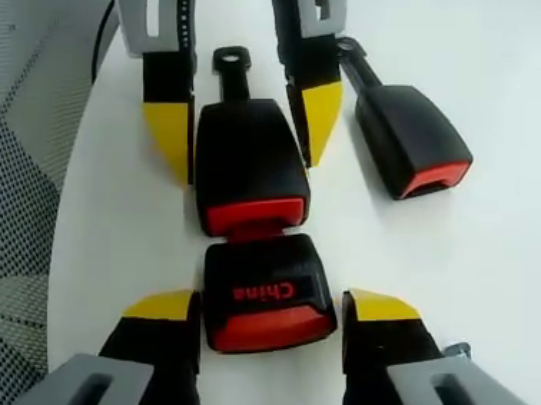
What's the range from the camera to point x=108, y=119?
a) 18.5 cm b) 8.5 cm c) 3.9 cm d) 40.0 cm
a
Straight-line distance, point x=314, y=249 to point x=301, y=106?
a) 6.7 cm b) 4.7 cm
a
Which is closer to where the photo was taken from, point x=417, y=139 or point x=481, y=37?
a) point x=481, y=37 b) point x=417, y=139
b
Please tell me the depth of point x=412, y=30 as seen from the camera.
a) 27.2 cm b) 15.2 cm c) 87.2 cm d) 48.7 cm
a
